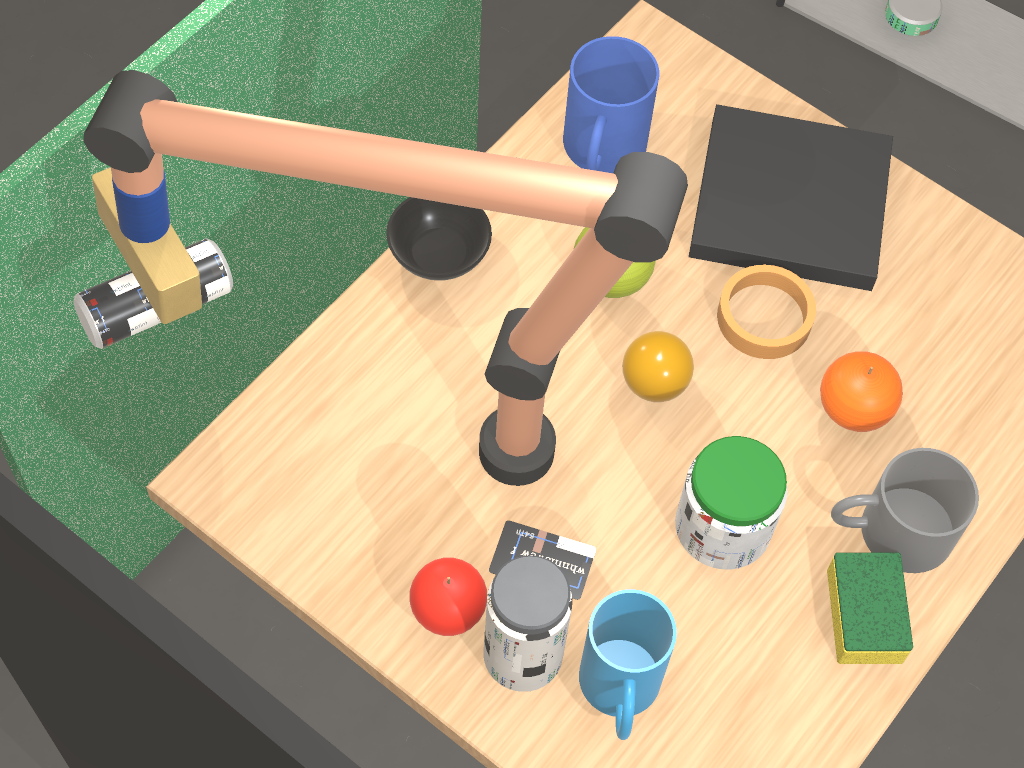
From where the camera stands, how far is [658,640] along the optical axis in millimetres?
1491

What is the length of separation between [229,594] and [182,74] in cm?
83.4

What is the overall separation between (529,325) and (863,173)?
526 millimetres

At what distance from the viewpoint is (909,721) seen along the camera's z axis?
7.334 ft

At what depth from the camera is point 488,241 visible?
66.83 inches

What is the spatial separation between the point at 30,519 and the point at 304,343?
0.626 meters

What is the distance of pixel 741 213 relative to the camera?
173.5 cm

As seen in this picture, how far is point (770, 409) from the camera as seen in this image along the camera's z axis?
5.444 feet

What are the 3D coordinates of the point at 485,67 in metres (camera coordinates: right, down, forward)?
(-0.041, -0.491, 2.721)

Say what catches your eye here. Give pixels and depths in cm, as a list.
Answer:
- ball (658,366): 160.5 cm

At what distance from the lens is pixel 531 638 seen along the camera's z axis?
1.401 meters

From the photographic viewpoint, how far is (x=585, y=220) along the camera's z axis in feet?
4.062

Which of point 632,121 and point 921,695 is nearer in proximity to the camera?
point 632,121

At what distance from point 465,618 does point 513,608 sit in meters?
0.113

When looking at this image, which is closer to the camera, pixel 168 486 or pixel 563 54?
pixel 168 486

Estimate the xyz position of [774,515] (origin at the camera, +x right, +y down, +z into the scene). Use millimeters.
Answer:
(226, 113, 1509)

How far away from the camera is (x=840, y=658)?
1527mm

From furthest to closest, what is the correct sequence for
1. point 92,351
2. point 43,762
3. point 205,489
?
point 43,762 → point 92,351 → point 205,489
